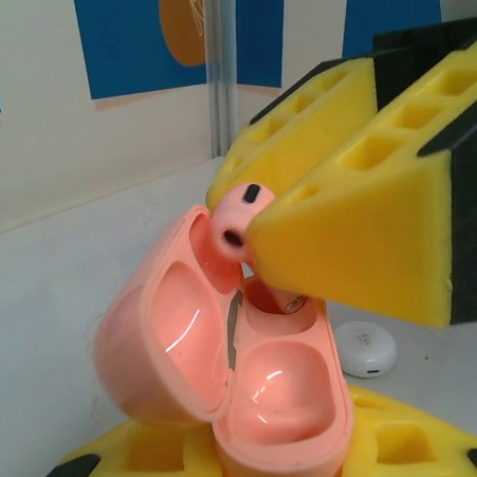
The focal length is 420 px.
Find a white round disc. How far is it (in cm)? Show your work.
Location: (365, 349)
Edges: (360, 320), (374, 378)
Apparent size = sqrt((374 - 360)^2 + (378 - 320)^2) = 60 px
Actual size: about 4.6 cm
Distance from the camera = focal length * actual size / apparent size = 420 * 4.6 / 60 = 32.2 cm
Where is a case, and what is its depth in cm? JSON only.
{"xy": [282, 408], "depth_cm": 6.8}
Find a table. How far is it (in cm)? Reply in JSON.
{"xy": [23, 317], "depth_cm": 35.0}
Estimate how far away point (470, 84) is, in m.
0.083
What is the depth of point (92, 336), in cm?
33.2
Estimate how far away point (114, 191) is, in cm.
65.8
